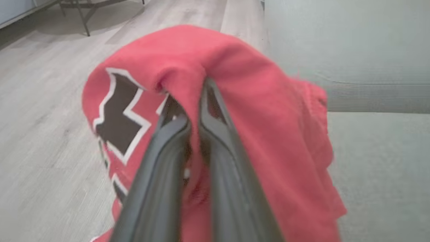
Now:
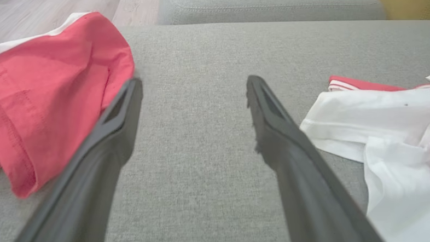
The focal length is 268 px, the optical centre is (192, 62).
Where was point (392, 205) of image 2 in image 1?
out of view
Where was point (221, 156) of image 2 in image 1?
out of view
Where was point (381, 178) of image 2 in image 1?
out of view
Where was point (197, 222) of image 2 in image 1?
out of view
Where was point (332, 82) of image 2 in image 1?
out of view
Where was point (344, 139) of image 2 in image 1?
out of view
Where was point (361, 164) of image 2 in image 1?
out of view
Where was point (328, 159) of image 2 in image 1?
out of view
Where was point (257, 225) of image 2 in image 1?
out of view
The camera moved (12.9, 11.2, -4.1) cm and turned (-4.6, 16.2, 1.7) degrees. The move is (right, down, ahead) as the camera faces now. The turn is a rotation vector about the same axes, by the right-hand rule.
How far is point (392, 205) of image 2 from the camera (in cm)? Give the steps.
Same point in image 1: out of view, so can't triangulate
Estimated depth ~ 18.1 cm
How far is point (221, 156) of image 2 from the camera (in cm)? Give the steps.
Same point in image 1: out of view, so can't triangulate
Estimated depth ~ 22.8 cm
